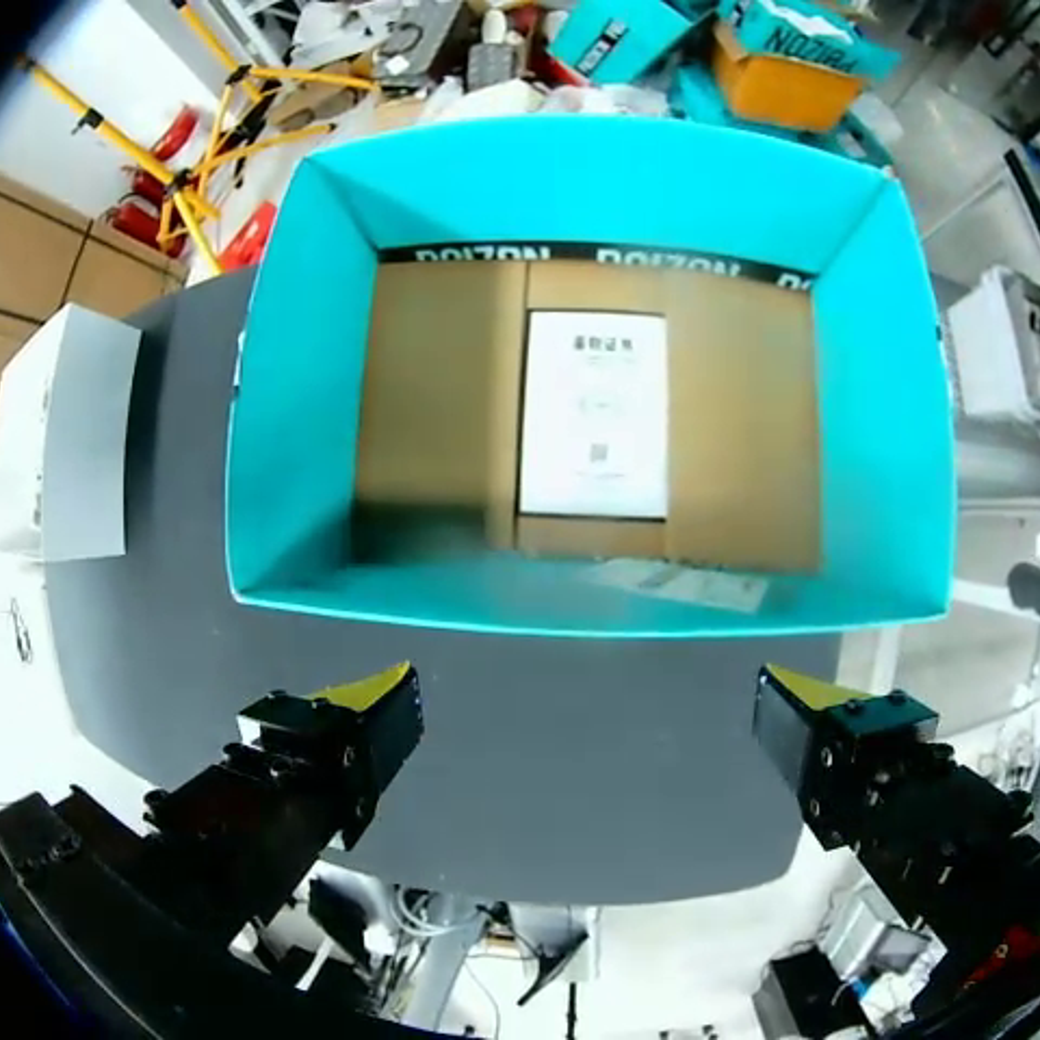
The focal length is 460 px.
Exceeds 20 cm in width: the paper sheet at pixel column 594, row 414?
no

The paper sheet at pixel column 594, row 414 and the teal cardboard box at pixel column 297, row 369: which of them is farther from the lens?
It would be the paper sheet.

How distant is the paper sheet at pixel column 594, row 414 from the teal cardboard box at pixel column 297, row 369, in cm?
Best guess: 22.1 cm.

